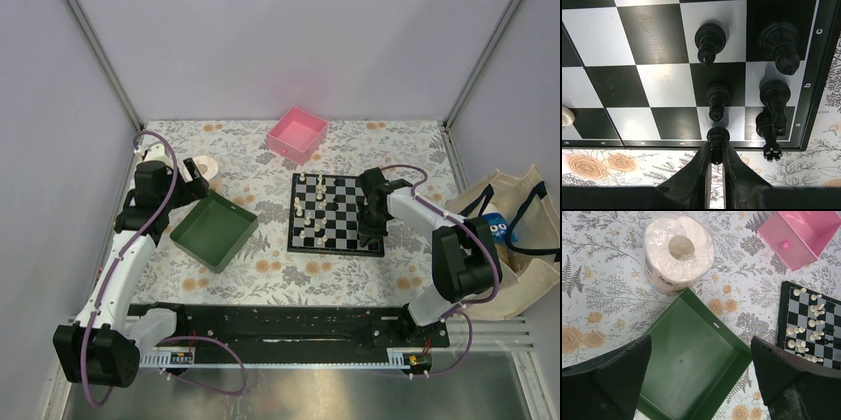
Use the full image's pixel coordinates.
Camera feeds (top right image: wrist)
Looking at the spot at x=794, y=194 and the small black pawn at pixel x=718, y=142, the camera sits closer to the spot at x=794, y=194.
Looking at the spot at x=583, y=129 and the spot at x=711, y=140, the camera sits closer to the spot at x=711, y=140.
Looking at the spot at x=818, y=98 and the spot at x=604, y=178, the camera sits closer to the spot at x=818, y=98.
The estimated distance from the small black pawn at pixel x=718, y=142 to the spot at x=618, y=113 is 7 cm.
